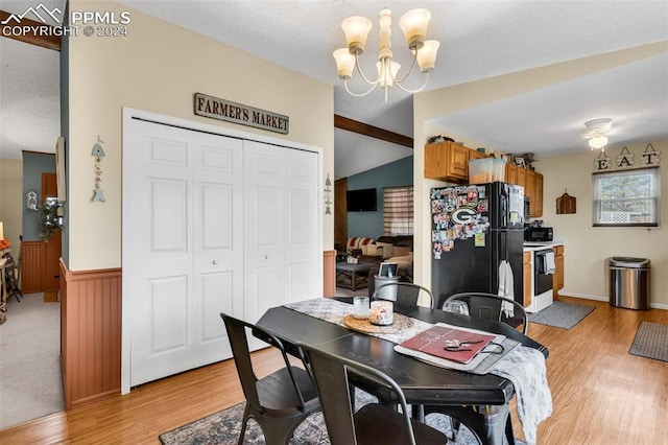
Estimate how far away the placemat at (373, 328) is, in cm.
169.9
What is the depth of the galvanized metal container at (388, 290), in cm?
247.7
